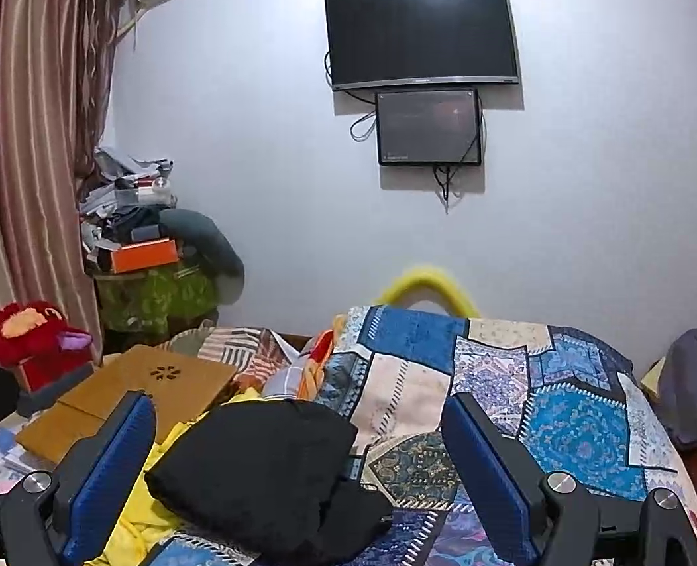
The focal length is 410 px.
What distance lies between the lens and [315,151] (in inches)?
65.85

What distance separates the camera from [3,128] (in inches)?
48.11

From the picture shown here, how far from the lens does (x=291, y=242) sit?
182.1cm

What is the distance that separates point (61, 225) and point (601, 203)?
2314 millimetres

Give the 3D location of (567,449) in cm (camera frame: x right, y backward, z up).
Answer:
(38.4, -58.7, -27.6)

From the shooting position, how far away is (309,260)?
181.8 cm

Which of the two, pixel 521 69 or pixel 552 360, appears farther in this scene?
pixel 521 69

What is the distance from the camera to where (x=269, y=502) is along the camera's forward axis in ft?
1.439

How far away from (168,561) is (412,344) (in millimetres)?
624

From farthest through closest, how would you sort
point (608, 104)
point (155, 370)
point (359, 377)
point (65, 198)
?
1. point (65, 198)
2. point (608, 104)
3. point (155, 370)
4. point (359, 377)

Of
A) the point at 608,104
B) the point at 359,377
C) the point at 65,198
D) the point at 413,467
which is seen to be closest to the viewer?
the point at 413,467

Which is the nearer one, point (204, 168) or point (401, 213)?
point (401, 213)

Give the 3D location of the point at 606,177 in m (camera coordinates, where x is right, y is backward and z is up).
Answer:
(1.010, -1.316, 0.401)

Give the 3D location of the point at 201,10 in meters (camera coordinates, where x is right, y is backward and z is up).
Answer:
(-0.690, -1.636, 1.389)

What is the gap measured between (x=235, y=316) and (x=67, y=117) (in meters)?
1.374

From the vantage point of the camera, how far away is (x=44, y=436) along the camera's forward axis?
62.9 centimetres

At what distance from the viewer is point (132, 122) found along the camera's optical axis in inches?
75.80

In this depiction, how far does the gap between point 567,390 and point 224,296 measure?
5.616 feet

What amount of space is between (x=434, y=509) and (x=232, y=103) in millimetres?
1816

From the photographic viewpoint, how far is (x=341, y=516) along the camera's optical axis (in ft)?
1.480

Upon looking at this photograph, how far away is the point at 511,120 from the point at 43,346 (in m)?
1.770

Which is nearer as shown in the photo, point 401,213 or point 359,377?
point 359,377

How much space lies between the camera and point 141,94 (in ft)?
6.114
